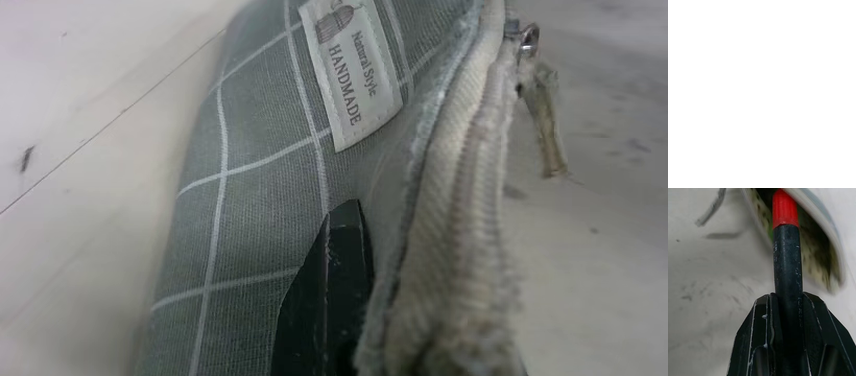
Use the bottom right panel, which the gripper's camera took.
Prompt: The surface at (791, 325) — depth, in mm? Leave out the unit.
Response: 80

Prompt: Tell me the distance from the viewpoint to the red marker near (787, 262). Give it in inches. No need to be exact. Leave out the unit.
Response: 4

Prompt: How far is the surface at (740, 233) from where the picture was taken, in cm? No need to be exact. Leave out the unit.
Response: 16

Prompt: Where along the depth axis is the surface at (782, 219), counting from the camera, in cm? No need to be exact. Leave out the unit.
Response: 10

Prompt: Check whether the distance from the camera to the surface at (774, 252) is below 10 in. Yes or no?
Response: Yes.

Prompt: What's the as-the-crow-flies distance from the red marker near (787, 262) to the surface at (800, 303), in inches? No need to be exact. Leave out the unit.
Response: 1

